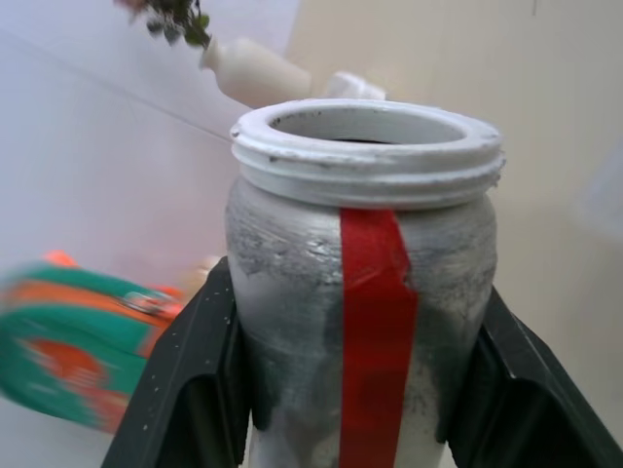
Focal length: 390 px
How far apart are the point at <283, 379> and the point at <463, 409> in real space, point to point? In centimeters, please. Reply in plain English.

I'd say 3.3 cm.

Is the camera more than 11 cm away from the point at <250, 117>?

No.

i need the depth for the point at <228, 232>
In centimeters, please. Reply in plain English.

Depth: 6.5 cm.

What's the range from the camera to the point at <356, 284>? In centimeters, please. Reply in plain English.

The point at <356, 284> sits about 5.4 cm away.

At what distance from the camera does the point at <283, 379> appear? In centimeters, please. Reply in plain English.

That's 6.3 cm.

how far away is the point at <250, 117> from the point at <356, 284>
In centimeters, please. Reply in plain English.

Somewhere around 3.5 cm.

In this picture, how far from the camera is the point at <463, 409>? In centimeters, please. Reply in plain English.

That's 6.7 cm.

